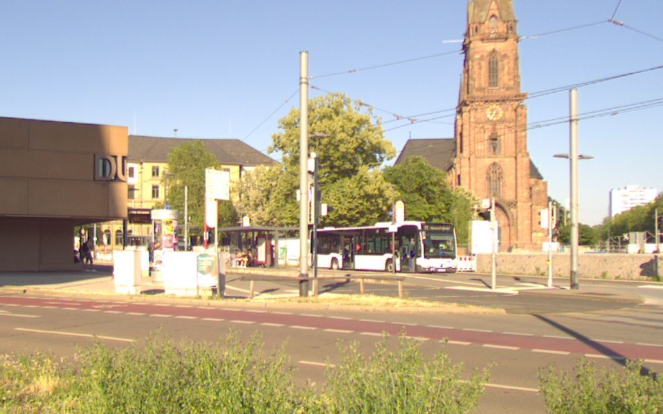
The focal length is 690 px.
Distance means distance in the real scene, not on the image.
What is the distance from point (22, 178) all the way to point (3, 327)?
71.5ft

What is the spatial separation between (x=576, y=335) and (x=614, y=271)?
1152 inches

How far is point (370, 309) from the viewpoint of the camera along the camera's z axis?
53.7 ft

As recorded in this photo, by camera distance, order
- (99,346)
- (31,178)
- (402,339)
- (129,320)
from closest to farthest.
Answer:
1. (99,346)
2. (402,339)
3. (129,320)
4. (31,178)

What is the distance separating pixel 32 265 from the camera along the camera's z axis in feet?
115

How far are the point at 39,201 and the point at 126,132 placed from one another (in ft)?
18.6

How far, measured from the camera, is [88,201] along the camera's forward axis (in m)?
33.5

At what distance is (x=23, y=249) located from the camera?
114 feet

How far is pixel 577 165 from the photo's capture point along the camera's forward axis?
1063 inches

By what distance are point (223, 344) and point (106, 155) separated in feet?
85.2

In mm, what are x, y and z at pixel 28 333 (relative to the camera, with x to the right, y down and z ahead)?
(-5351, 2177, 11483)

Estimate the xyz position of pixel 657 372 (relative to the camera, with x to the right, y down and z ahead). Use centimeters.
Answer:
(400, 202, 939)

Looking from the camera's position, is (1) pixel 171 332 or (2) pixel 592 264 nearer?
(1) pixel 171 332

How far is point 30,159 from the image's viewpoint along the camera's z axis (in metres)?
32.1

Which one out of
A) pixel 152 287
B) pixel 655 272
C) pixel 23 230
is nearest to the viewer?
pixel 152 287

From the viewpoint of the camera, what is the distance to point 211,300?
17531mm

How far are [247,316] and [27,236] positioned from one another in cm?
2517

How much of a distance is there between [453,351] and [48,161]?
2736cm

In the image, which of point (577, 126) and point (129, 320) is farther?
point (577, 126)

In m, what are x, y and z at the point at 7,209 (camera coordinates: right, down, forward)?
(-15.59, 0.09, 31.40)

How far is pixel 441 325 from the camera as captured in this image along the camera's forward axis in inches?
552

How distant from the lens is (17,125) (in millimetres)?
31875

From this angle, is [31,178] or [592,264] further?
[592,264]
